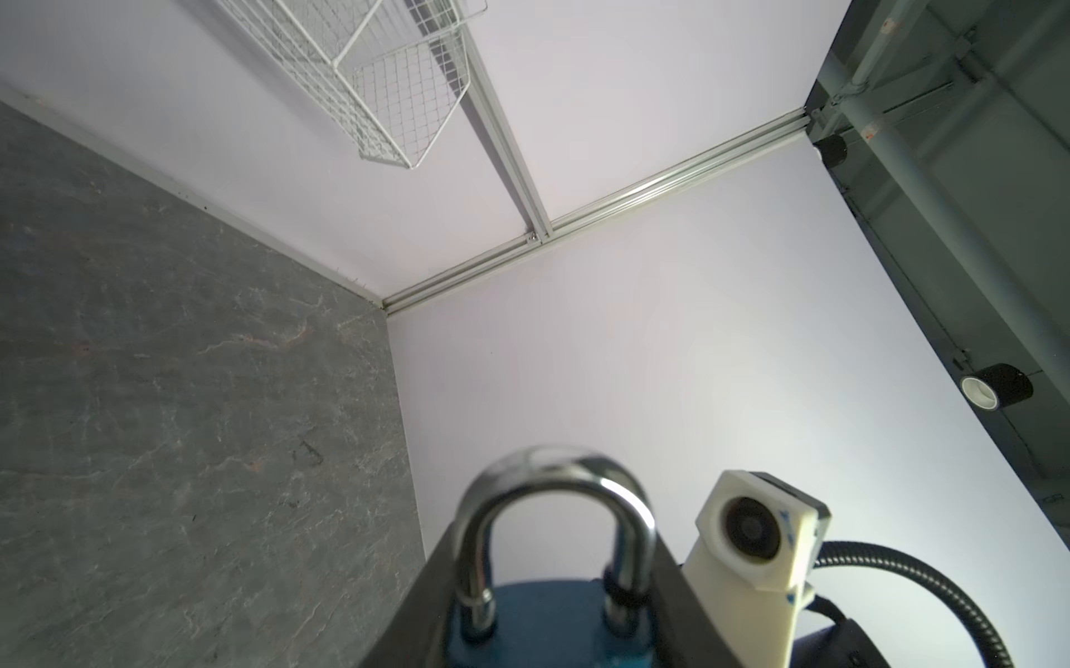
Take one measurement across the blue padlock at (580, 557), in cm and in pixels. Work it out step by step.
Actual span ≈ 3.4 cm
Edge pixels: (453, 557), (653, 557)
Span in the image = 653 − 453 = 200 px
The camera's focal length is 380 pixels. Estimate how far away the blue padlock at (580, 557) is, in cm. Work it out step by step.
Depth = focal length × actual span ÷ span in the image = 380 × 3.4 ÷ 200 = 6.5 cm
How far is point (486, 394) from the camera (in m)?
0.764
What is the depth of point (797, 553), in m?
0.133
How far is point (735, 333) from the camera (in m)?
0.700
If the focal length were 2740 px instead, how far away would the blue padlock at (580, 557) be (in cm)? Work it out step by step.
Depth = focal length × actual span ÷ span in the image = 2740 × 3.4 ÷ 200 = 46.6 cm
